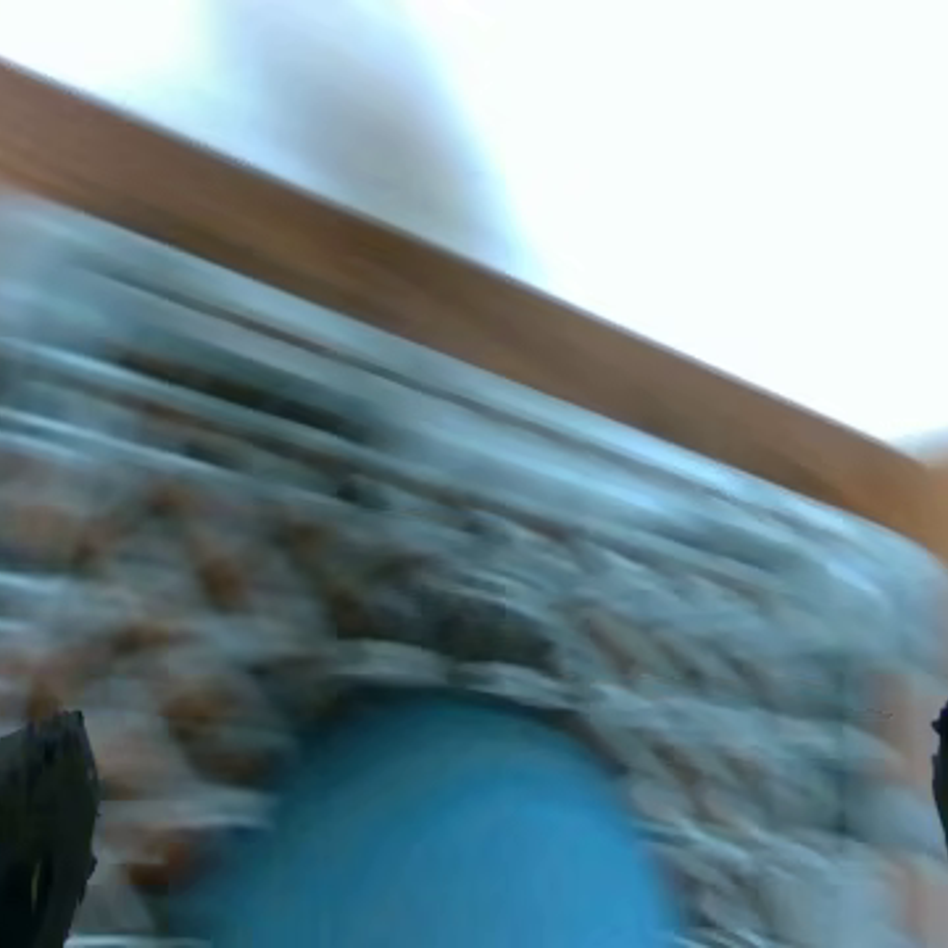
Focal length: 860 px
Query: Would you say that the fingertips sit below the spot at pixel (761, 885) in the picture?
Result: no
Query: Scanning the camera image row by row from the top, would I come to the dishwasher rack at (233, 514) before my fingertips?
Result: yes
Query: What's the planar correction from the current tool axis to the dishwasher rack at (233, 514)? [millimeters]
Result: 111 millimetres to the left, 93 millimetres down
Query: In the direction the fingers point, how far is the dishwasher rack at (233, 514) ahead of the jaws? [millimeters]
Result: 241 millimetres
